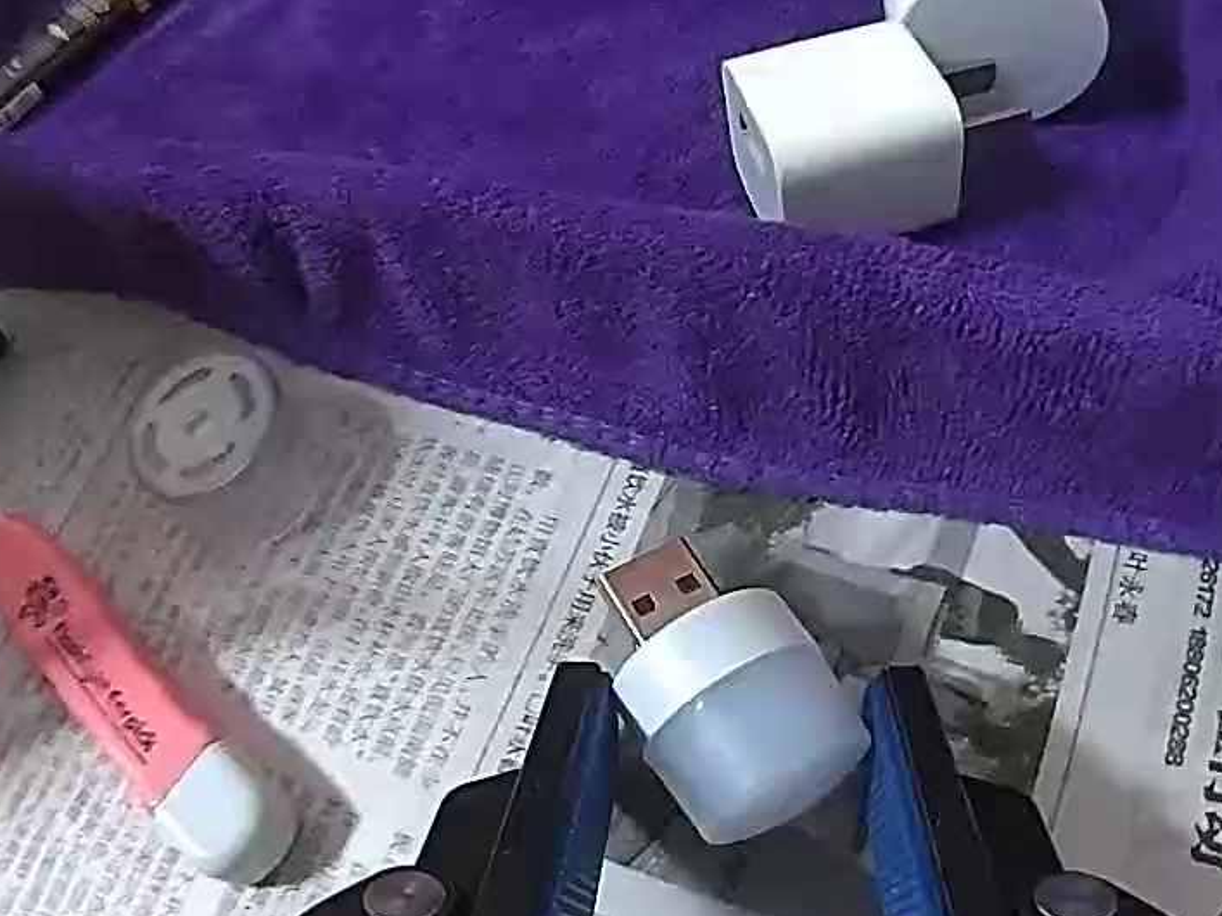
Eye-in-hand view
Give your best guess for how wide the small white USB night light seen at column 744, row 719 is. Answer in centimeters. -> Around 2.1 centimetres, I'd say.
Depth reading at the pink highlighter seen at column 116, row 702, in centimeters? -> About 12.6 centimetres.
